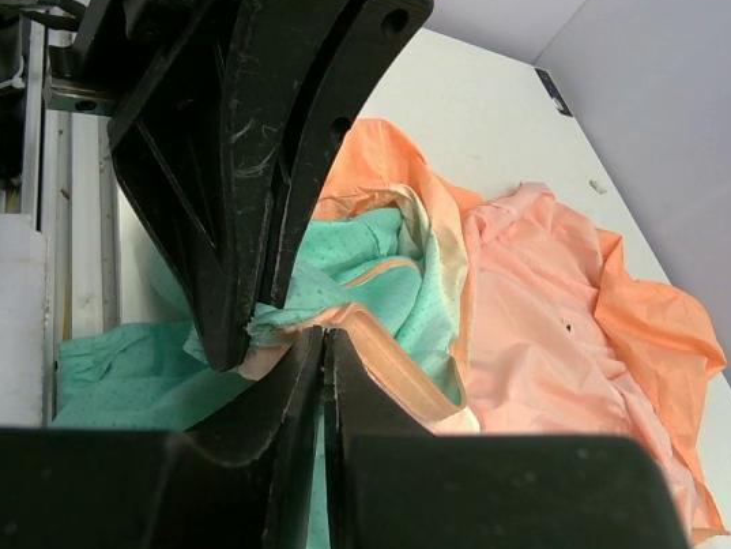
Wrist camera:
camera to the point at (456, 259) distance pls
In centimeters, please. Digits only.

45.1

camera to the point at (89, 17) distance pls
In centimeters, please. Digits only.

14.8

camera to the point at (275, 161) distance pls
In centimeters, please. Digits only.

14.8

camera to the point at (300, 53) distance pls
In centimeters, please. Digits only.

12.7

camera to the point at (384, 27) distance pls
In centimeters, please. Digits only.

13.3

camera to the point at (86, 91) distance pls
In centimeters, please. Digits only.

15.9

